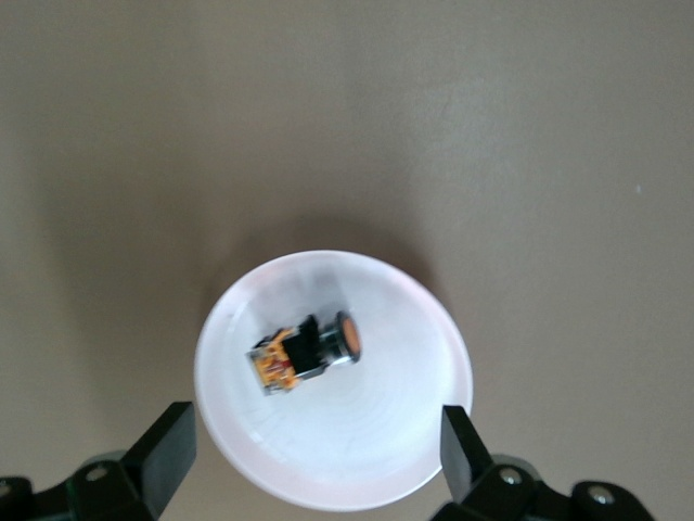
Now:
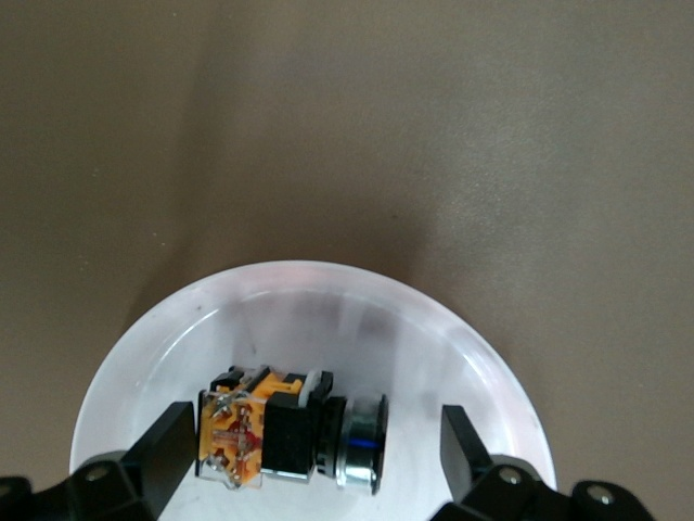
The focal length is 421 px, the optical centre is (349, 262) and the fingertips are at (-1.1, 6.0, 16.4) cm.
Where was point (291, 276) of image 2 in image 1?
[265, 274]
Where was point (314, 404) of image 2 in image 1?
[303, 331]
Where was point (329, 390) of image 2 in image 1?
[311, 321]
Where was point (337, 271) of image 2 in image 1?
[287, 261]
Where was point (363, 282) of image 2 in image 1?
[303, 260]
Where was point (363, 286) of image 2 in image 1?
[304, 261]
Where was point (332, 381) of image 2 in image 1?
[312, 317]
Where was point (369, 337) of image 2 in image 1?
[322, 286]
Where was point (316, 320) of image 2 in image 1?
[292, 291]
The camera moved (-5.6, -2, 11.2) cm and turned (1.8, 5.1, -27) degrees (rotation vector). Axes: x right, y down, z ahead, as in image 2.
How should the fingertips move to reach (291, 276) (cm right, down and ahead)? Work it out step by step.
Match in image 1: (265, 274)
Lens distortion: small
With the camera's turn undone = (265, 274) rotated by (-1.8, -5.1, 27) degrees = (227, 238)
Parallax in x = 227 - 291 = -64 px
Pixels from centre = 227 - 349 = -122 px
Depth = (focal length * move right - pixels from centre * move ahead) / parallax = (421 * (-5.6) - (-122) * 11.2) / (-64) = (-2357.6 - (-1366.4)) / (-64) = -991.2 / (-64) = 15.5 cm
Right of the camera = (x - centre x) * depth / focal length = (291 - 349) * 15.5 / 421 = -2.1 cm
Down from the camera = (y - centre y) * depth / focal length = (276 - 262) * 15.5 / 421 = 0.5 cm
From the fingertips = (right, down, depth) - fingertips = (-2.1, 0.5, 15.5) - (-1.1, 6.0, 16.4) = (-1.0, -5.5, -0.9) cm
Would closing now pinch that exact spot? no
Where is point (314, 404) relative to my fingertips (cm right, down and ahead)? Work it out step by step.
Match in image 1: (303, 331)
Lens distortion: small
With the camera's turn undone = (303, 331) rotated by (-1.8, -5.1, 27) degrees = (235, 308)
Parallax in y = 308 - 404 = -96 px
Pixels from centre = 308 - 262 = 46 px
Depth = (focal length * move down - pixels from centre * move ahead) / parallax = (421 * (-2) - 46 * 11.2) / (-96) = (-842 - 515.2) / (-96) = -1357.2 / (-96) = 14.1 cm
Right of the camera = (x - centre x) * depth / focal length = (314 - 349) * 14.1 / 421 = -1.2 cm
Down from the camera = (y - centre y) * depth / focal length = (404 - 262) * 14.1 / 421 = 4.8 cm
From the fingertips = (right, down, depth) - fingertips = (-1.2, 4.8, 14.1) - (-1.1, 6.0, 16.4) = (-0.1, -1.2, -2.3) cm
Would closing now pinch that exact spot? maybe
